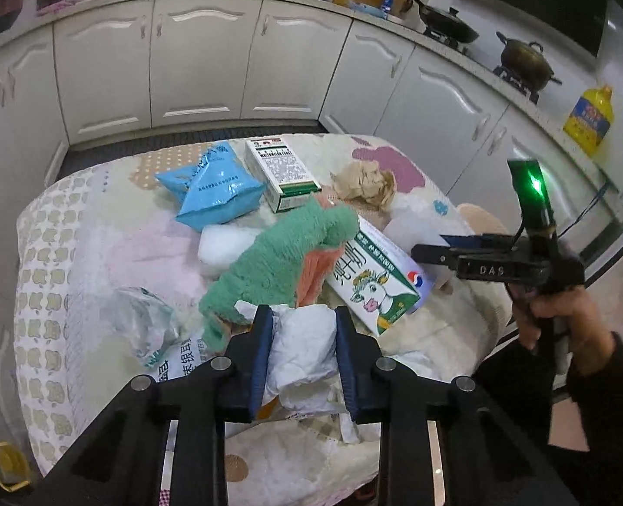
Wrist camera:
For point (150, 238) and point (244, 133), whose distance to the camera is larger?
point (244, 133)

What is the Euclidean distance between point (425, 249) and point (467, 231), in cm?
17.8

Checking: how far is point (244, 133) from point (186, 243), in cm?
121.2

